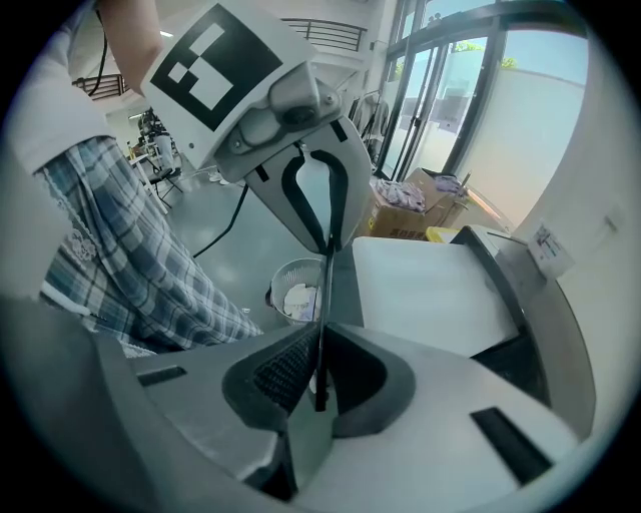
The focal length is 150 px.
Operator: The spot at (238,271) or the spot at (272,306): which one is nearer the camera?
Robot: the spot at (272,306)
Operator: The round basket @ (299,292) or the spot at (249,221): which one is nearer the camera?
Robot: the round basket @ (299,292)
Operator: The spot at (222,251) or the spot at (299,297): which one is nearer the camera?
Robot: the spot at (299,297)
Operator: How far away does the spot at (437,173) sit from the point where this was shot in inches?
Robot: 40 inches
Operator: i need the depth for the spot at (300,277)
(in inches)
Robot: 36 inches
